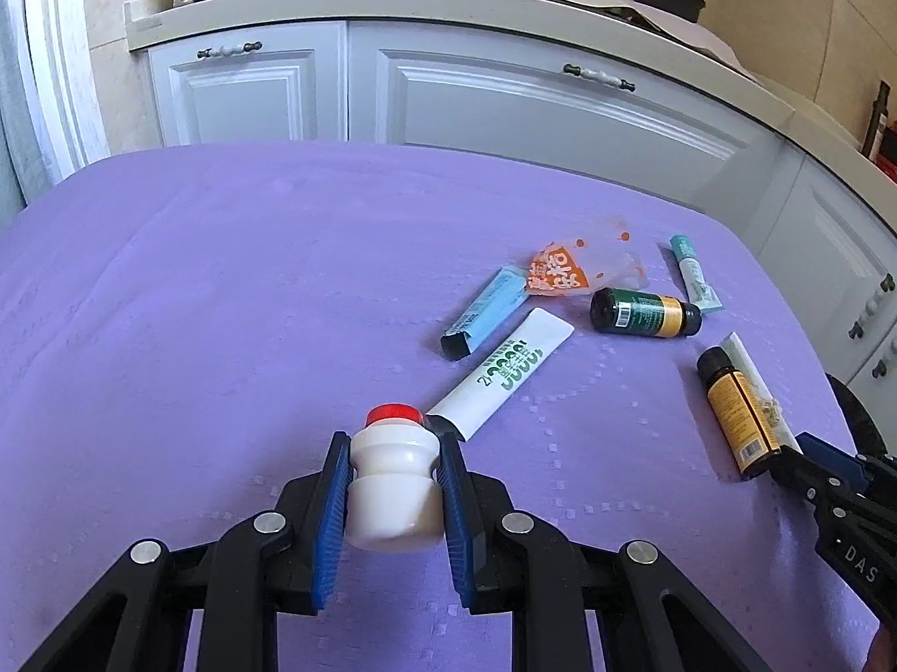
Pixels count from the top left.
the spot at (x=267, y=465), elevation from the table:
0 cm
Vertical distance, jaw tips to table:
2 cm
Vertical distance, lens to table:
14 cm
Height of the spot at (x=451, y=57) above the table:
6 cm
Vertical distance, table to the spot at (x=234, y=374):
0 cm
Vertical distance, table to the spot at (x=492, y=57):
7 cm
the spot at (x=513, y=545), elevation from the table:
6 cm
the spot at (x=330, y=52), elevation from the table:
6 cm
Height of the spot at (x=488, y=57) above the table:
7 cm
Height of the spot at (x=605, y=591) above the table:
6 cm
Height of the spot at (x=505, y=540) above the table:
6 cm
